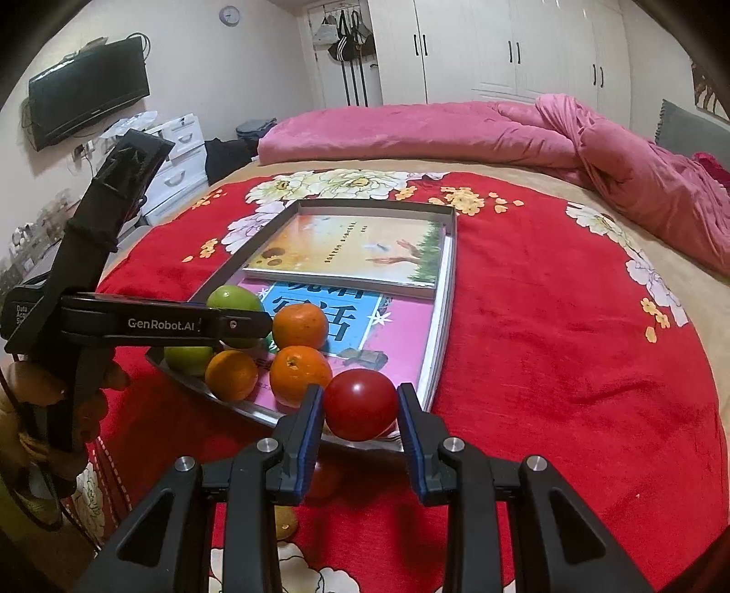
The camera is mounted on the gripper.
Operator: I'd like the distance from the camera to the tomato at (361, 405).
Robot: Around 10.3 centimeters
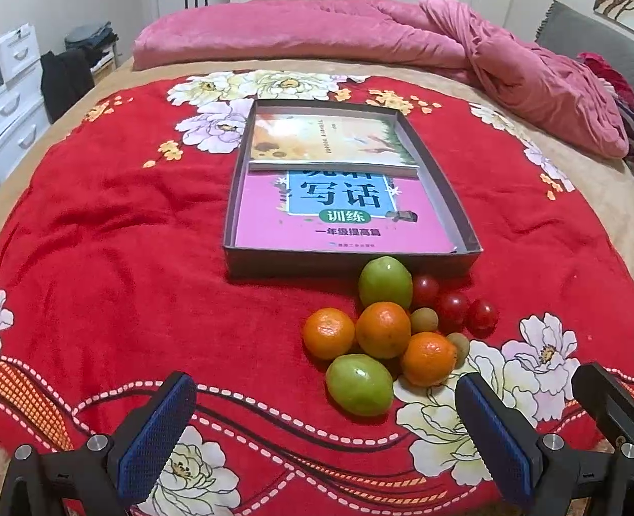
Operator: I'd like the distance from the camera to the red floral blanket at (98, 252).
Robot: Around 26.1 centimeters
